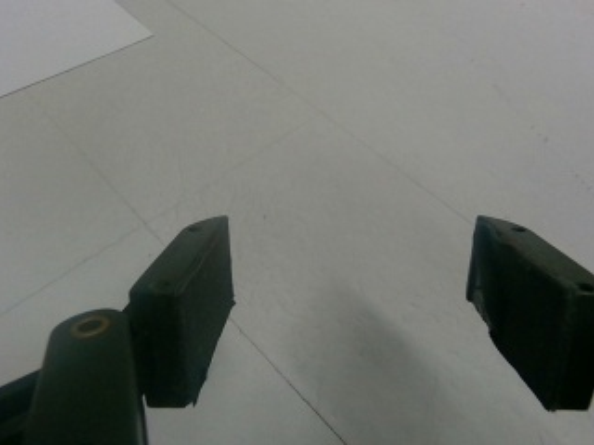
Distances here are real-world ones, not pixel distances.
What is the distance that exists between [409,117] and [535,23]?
133 mm

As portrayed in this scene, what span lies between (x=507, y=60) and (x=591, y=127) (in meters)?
0.058

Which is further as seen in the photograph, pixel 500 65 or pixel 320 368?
pixel 500 65

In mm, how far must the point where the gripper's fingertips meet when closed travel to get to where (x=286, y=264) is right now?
38

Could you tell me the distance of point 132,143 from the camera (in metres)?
0.170

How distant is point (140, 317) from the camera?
0.070 metres

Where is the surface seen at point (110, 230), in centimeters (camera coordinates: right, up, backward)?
(-6.7, -0.3, -14.7)

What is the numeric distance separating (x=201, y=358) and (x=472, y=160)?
14.9cm

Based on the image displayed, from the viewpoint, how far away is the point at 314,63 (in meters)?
0.207

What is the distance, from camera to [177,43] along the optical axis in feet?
0.686

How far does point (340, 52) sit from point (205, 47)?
0.232 ft

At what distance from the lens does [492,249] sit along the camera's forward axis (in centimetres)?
8.7

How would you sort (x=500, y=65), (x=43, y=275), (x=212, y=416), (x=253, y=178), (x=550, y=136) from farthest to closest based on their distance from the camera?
(x=500, y=65)
(x=550, y=136)
(x=253, y=178)
(x=43, y=275)
(x=212, y=416)

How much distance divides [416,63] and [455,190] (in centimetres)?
8.5

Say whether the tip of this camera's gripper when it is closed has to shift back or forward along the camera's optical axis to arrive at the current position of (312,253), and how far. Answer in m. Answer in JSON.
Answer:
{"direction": "forward", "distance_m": 0.035}

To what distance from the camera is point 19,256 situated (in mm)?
140

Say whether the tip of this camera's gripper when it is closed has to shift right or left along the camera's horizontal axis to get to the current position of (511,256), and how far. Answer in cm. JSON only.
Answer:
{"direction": "right", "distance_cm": 3.0}

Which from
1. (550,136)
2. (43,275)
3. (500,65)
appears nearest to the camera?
(43,275)

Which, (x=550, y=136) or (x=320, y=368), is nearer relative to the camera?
(x=320, y=368)

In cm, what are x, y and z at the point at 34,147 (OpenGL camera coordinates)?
(-10.5, 3.0, -16.6)

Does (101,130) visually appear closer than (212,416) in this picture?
No

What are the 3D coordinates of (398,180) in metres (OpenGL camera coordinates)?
(0.043, 0.018, -0.168)

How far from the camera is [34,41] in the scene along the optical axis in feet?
0.660

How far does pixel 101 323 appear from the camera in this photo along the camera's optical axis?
0.069 m

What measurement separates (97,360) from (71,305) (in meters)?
0.083

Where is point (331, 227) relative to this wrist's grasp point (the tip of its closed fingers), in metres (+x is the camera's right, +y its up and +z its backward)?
(-0.001, 0.005, -0.042)

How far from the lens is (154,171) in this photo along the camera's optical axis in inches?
6.41
